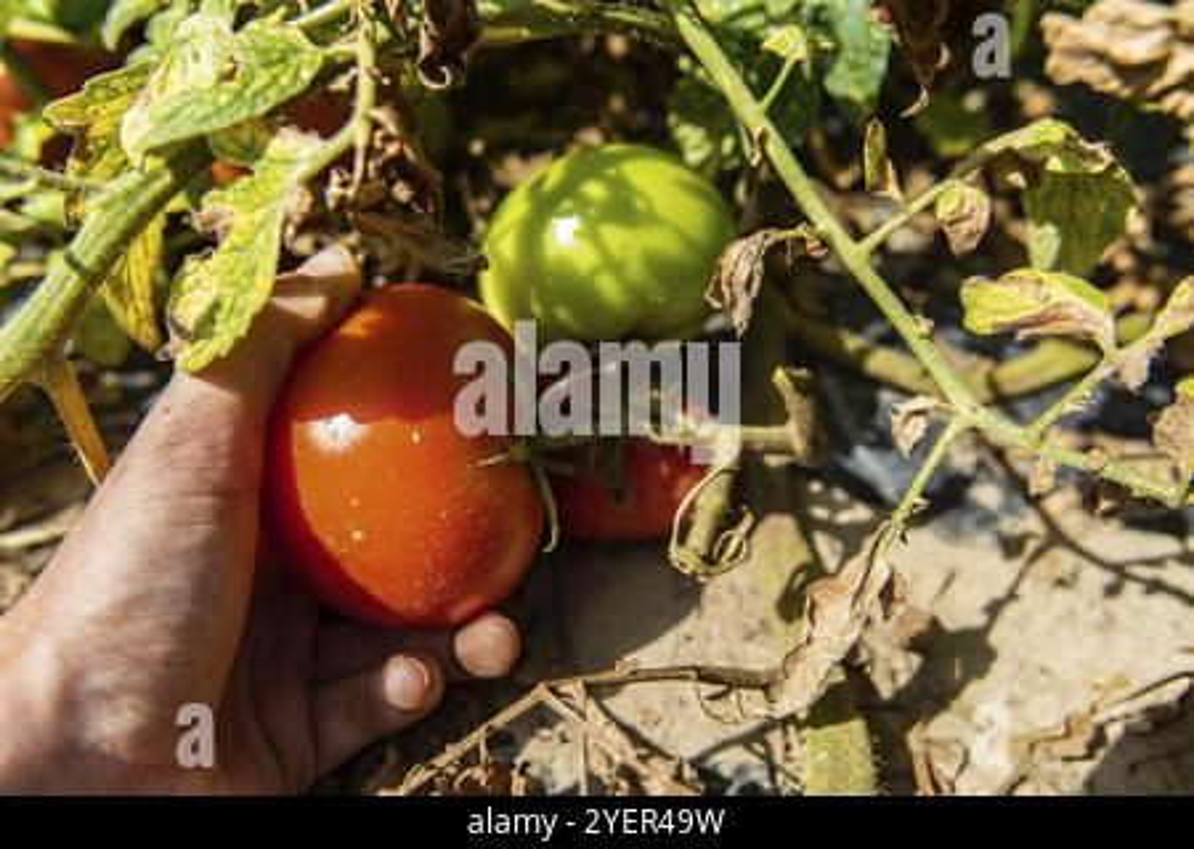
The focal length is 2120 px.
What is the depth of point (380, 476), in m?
0.478
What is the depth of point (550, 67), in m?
0.597
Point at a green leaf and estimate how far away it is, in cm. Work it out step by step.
Pixel: (242, 245)
Opposite edges: (187, 370), (285, 131)
Apparent span = sqrt((285 - 187)**2 + (370 - 131)**2) = 258 px
Actual span ~ 5.3 cm
Depth = focal length * actual span / apparent span = 2120 * 5.3 / 258 = 43.6 cm
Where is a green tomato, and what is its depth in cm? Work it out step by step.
Pixel: (606, 248)
Opposite edges: (481, 274), (730, 221)
Apparent span = sqrt((730 - 481)**2 + (274 - 221)**2) = 255 px
Actual span ~ 6.1 cm
Depth = focal length * actual span / apparent span = 2120 * 6.1 / 255 = 50.7 cm
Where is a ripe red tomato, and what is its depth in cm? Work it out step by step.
Pixel: (396, 470)
Opposite edges: (370, 295), (420, 627)
Apparent span = sqrt((420 - 370)**2 + (627 - 295)**2) = 336 px
Actual span ~ 7.7 cm
Depth = focal length * actual span / apparent span = 2120 * 7.7 / 336 = 48.6 cm
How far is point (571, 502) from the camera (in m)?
0.534
